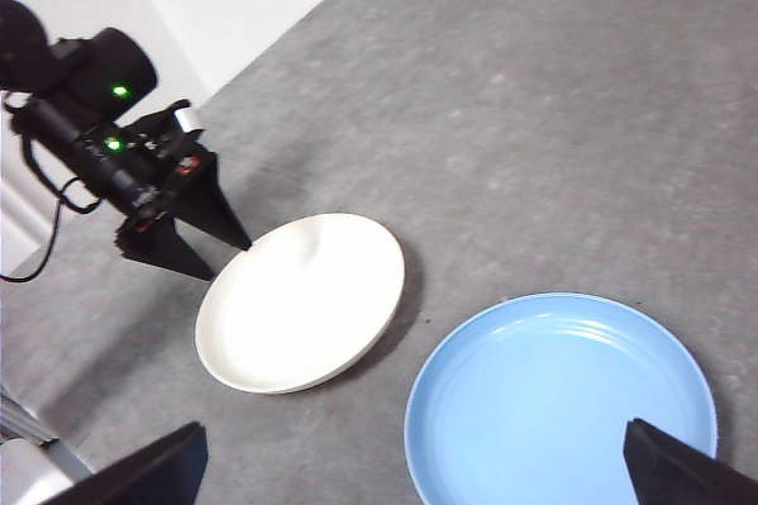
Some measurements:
Operator: Which direction, right or left, would a robot push the white plate at x=301, y=303 to get it to the blue plate at x=521, y=405? Format: JSON
Robot: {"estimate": "right"}
Operator: Does a forward move of 20 in take the gripper's fingertips past the blue plate at x=521, y=405? Format: JSON
Robot: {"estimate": true}
Operator: With a forward move of 10 in, do the fingertips end up short of where they'd be level with the white plate at x=301, y=303? Format: JSON
Robot: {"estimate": true}
